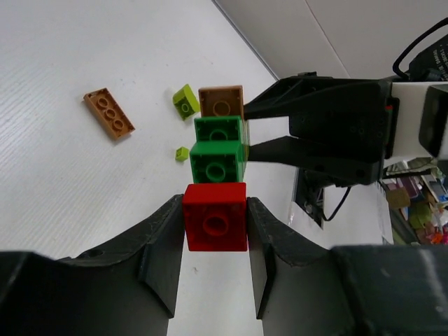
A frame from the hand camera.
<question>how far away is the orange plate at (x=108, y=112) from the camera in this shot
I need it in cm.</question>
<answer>Approx. 34.8 cm</answer>
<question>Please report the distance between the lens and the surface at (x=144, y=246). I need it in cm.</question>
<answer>Approx. 8.1 cm</answer>
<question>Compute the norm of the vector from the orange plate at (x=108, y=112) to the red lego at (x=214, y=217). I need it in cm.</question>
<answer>Approx. 27.4 cm</answer>
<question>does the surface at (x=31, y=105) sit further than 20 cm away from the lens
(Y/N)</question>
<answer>Y</answer>
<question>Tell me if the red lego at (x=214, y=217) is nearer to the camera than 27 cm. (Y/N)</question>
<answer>Y</answer>
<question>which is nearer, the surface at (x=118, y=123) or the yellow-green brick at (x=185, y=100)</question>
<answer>The surface at (x=118, y=123)</answer>
